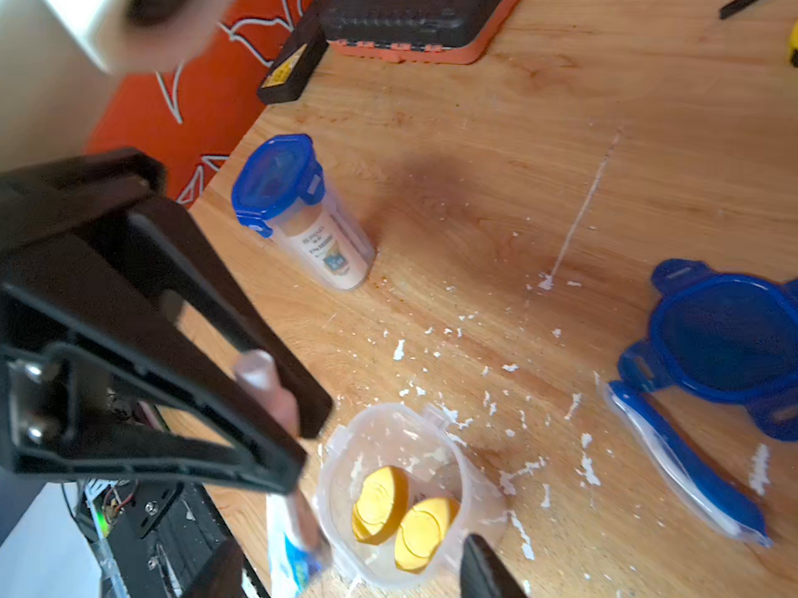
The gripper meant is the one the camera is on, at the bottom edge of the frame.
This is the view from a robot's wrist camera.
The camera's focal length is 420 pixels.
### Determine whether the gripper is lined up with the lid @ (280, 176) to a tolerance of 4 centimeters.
nope

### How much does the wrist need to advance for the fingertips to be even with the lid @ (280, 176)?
30.3 centimeters

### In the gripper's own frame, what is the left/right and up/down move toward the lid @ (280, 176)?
6.4 centimeters left, 3.2 centimeters up

